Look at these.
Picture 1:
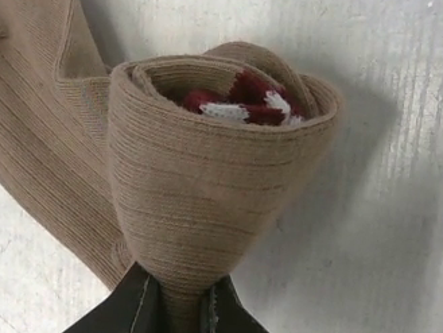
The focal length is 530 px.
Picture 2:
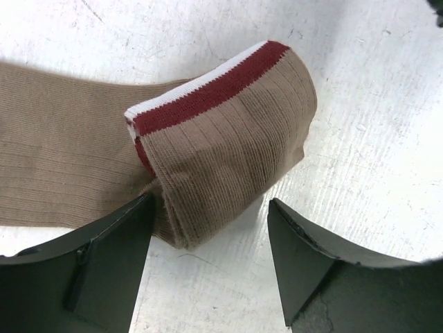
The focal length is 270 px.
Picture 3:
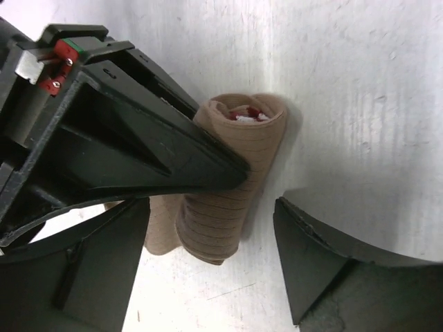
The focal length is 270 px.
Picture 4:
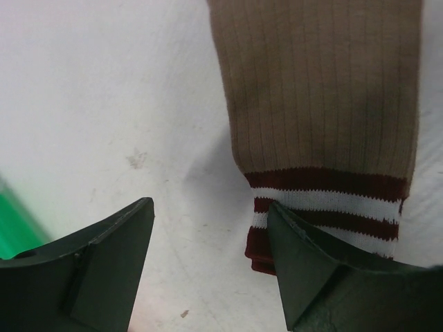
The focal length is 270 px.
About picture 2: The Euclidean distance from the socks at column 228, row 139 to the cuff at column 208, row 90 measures 0.021 metres.
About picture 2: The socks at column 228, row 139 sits 0.101 metres from the camera.
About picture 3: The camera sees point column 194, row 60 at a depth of 0.175 metres.
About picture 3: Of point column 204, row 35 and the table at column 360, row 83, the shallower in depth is the table at column 360, row 83.
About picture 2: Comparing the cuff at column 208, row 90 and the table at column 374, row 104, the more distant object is the table.
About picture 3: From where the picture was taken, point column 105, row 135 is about 0.110 metres away.
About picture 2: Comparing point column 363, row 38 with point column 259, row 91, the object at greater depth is point column 363, row 38.
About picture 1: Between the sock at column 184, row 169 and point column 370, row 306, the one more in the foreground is the sock at column 184, row 169.
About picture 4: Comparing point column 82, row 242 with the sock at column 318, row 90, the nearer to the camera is point column 82, row 242.
